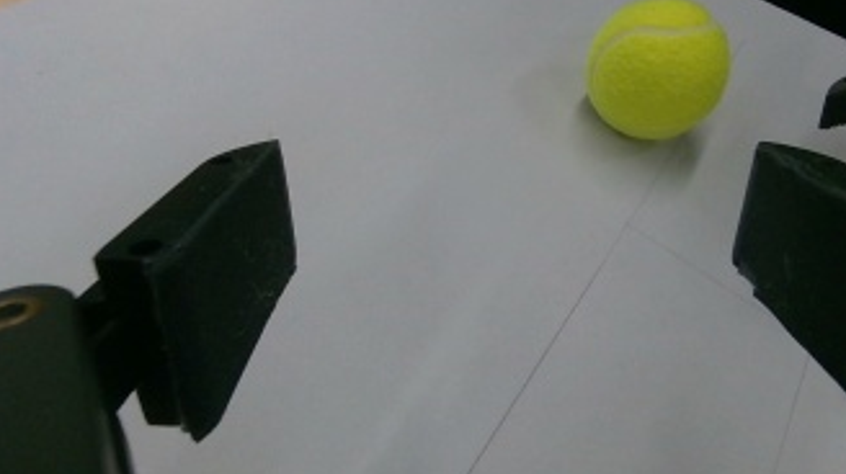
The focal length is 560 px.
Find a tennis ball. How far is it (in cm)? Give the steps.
Position in the image: (659, 47)
Edge pixels: (589, 66), (728, 66)
Apparent size = 728 - 589 = 139 px
Actual size ≈ 6.2 cm
Depth = focal length · actual size / apparent size = 560 · 6.2 / 139 = 25.0 cm
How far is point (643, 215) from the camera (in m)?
0.26
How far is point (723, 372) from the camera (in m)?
0.22
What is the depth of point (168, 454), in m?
0.17
